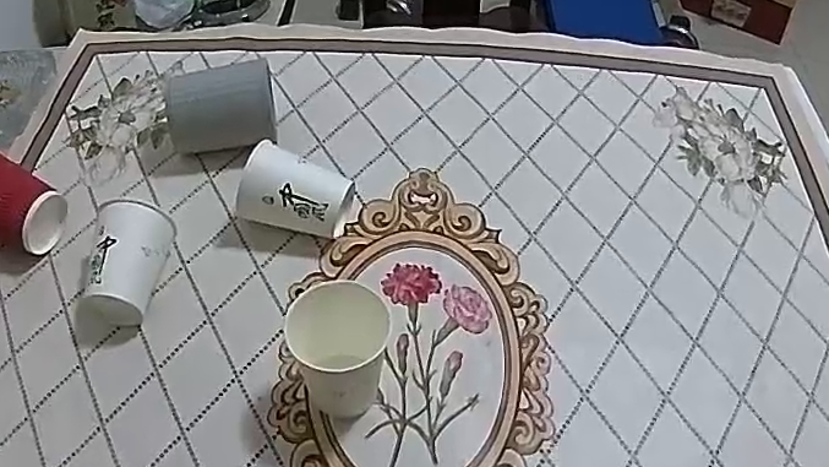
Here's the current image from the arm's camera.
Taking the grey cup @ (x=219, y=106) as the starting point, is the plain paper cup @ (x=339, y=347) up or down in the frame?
down
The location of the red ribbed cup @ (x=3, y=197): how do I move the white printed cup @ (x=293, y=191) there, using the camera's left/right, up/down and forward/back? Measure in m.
0.265 m left, 0.001 m down and 0.022 m back
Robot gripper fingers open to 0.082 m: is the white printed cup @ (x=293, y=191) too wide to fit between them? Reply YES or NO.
NO
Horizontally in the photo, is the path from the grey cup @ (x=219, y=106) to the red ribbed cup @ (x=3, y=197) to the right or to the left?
left
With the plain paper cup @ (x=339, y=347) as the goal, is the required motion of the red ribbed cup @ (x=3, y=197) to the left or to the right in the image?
right
